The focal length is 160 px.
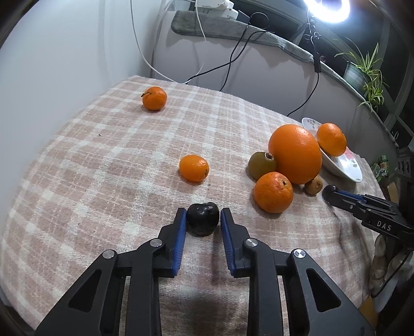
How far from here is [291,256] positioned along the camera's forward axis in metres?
0.062

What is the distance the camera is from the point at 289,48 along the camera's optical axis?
0.307 meters

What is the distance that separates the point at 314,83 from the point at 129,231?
60.6 centimetres

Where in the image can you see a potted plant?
(365, 75)

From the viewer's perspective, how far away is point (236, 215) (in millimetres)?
136

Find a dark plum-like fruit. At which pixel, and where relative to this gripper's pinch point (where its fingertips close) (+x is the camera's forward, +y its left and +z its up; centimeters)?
(202, 218), offset (-2.2, 0.1, 0.2)

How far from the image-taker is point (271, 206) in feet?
0.424

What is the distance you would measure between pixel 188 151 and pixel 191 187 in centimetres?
5.0

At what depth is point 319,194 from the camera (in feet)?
0.593

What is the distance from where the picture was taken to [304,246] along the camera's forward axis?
12.5 cm

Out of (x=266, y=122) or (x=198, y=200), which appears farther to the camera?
(x=266, y=122)

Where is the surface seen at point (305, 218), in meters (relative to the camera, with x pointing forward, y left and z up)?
(0.148, -0.115, -0.053)

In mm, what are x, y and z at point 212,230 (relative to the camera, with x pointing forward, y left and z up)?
(116, -7, -44)

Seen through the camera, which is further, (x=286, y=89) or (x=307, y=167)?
(x=286, y=89)

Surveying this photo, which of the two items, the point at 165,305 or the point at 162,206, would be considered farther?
the point at 162,206

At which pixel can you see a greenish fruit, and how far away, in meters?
(261,165), 0.158 meters

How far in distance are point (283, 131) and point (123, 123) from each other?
20.1cm

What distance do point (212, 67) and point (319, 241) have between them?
49.4 centimetres

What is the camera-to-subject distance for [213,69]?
0.395 metres

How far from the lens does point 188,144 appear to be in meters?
0.183
